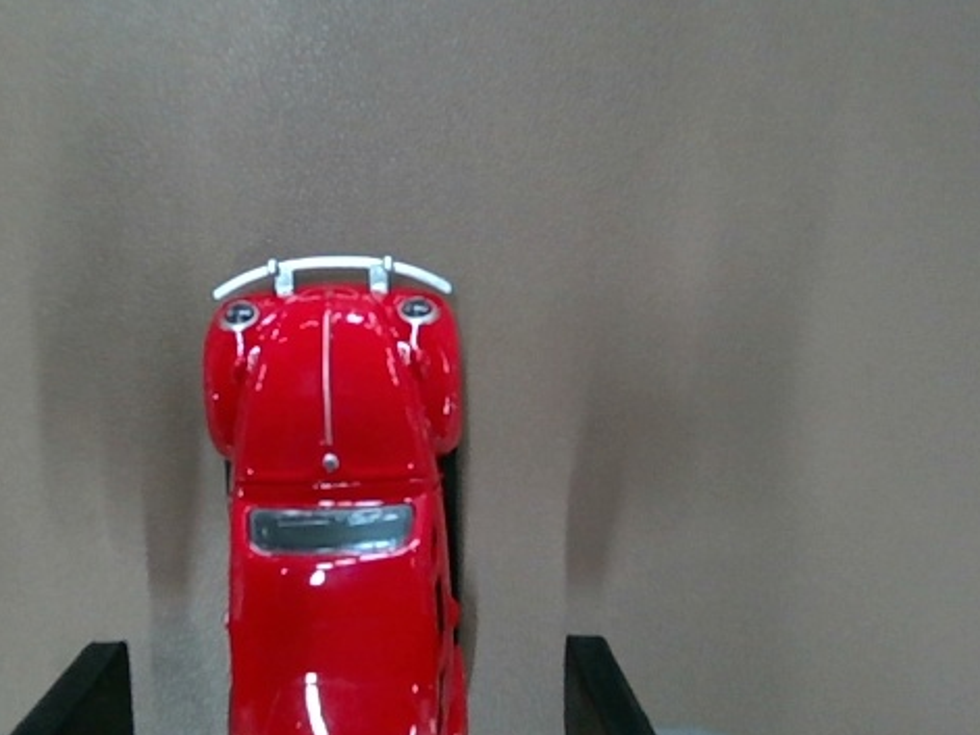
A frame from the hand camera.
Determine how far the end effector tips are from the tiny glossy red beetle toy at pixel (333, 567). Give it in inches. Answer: Around 1.7 inches
